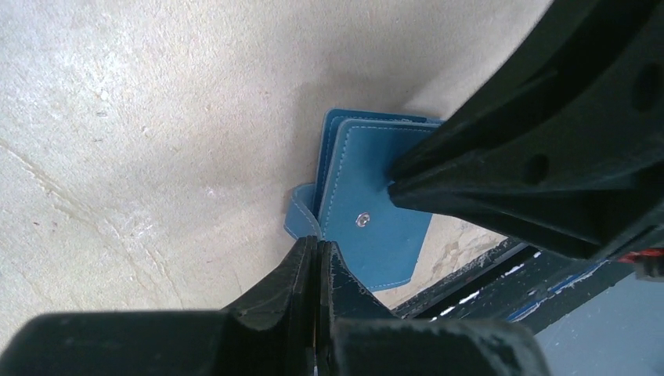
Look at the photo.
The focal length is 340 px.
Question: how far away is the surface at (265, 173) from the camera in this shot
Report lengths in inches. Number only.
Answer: 6.7

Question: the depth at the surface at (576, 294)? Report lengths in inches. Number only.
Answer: 13.1

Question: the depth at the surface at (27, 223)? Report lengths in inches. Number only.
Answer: 5.7

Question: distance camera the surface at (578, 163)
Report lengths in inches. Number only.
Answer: 2.7

